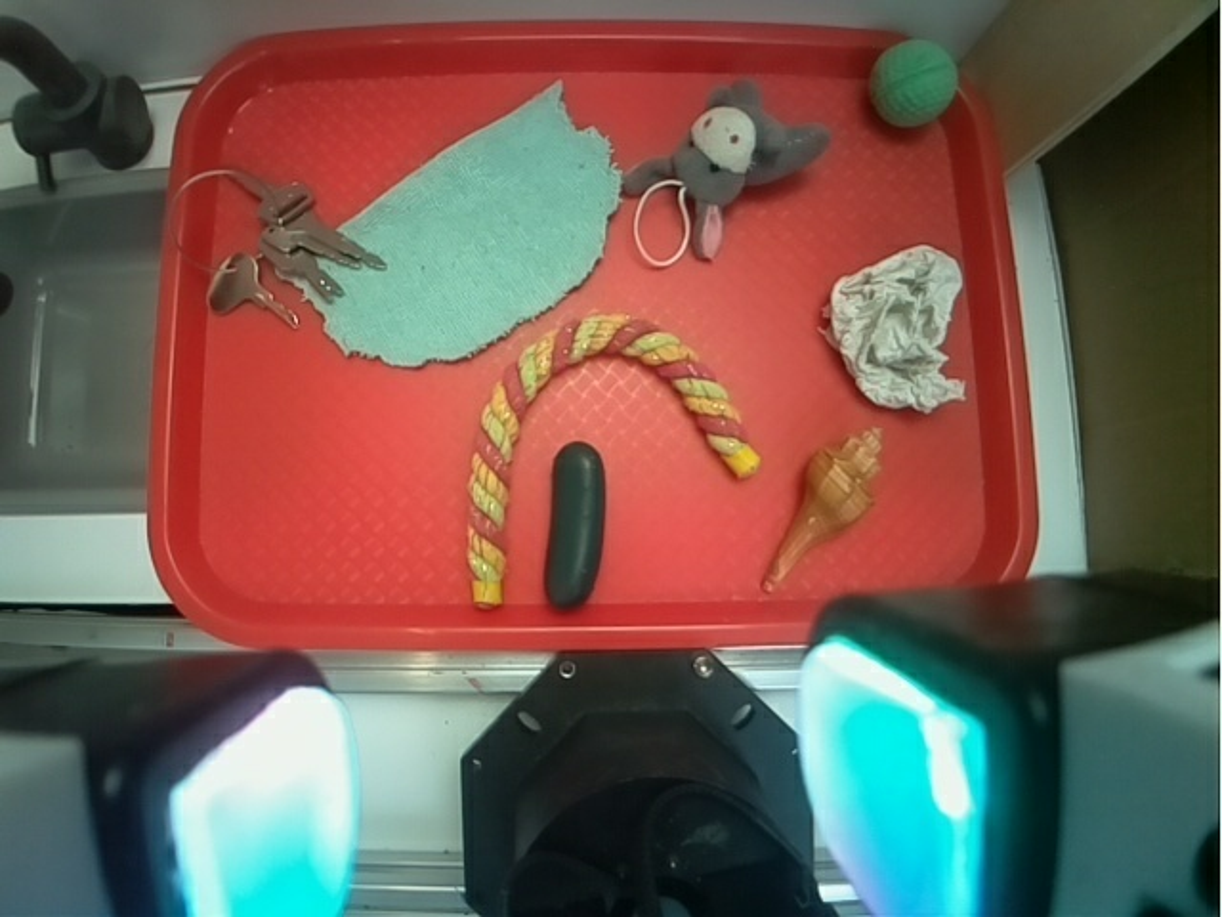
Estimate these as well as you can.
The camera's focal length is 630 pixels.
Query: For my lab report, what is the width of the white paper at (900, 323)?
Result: About 5.6 centimeters.
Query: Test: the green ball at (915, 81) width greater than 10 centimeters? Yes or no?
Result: No.
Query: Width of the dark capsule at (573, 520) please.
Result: About 2.3 centimeters.
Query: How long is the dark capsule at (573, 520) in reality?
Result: About 7.5 centimeters.
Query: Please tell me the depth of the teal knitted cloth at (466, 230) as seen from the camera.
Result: About 31.1 centimeters.
